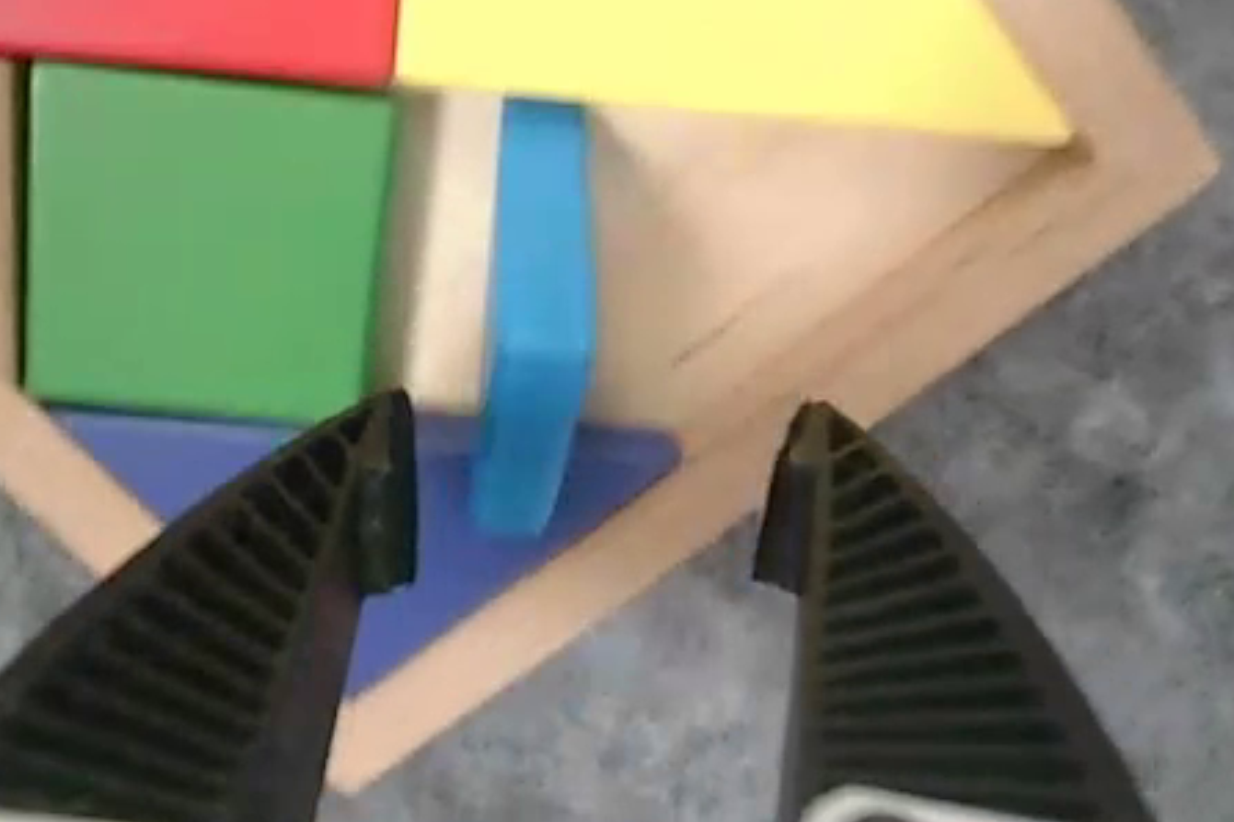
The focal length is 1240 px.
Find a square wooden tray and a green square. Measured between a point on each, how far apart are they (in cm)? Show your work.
Square wooden tray: pixel (796, 260), depth ≈ 13.6 cm
Green square: pixel (200, 211), depth ≈ 12.5 cm
Gap in the image plane ≈ 6.3 cm
Depth gap = 13.6 - 12.5 = 1.1 cm
Total distance = √(gap in the image plane² + depth gap²) = √(6.3² + 1.1²) = 6.4 cm
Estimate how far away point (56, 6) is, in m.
0.118
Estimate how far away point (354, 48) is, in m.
0.120
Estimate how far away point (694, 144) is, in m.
0.132
